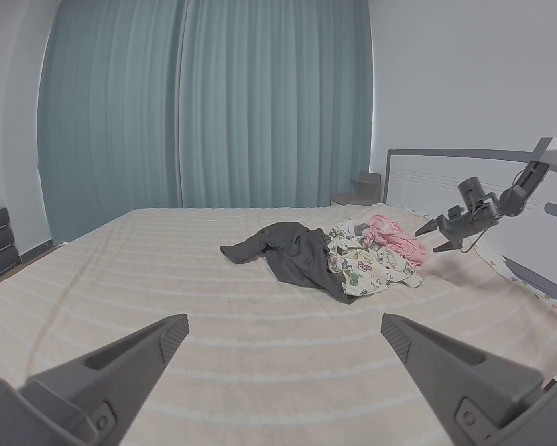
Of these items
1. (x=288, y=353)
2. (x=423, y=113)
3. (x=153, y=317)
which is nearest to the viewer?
(x=288, y=353)

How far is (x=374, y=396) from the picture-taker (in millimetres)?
256

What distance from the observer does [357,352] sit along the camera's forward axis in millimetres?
350

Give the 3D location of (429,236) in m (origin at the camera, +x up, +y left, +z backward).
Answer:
(-0.057, -0.573, -0.677)

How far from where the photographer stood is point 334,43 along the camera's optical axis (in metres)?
1.431

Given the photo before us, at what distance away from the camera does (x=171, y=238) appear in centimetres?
89.8

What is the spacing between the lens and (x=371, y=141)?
173.7 centimetres

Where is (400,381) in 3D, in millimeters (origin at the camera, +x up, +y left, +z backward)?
(-276, -208, -274)

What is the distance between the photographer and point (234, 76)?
1.434 m

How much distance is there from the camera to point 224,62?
1.376 metres

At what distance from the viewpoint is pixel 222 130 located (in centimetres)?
154.8

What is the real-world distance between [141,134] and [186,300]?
5.306 ft

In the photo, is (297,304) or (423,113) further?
(423,113)

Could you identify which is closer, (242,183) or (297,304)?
(297,304)

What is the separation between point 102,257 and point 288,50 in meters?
1.906

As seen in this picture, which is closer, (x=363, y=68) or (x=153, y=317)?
(x=153, y=317)

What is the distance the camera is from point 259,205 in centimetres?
178.0

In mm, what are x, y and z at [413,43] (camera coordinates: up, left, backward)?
(1224, -925, -961)

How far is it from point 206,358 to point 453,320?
1.813 feet

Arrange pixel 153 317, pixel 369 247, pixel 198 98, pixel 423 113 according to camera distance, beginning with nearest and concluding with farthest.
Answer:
pixel 153 317
pixel 369 247
pixel 423 113
pixel 198 98

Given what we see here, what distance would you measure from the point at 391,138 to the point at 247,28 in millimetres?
1506

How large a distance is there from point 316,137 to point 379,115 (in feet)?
1.995

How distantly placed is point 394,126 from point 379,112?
285 mm
